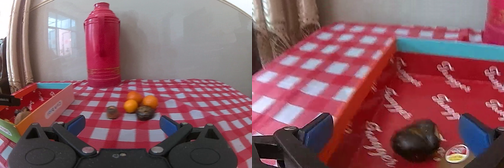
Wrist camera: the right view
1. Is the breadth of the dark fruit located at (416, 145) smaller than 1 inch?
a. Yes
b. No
b
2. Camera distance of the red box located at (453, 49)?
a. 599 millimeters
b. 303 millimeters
b
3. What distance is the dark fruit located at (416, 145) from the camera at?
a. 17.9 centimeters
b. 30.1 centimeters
a
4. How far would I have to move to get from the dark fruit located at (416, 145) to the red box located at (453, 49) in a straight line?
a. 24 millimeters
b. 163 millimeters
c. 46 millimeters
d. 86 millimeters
b
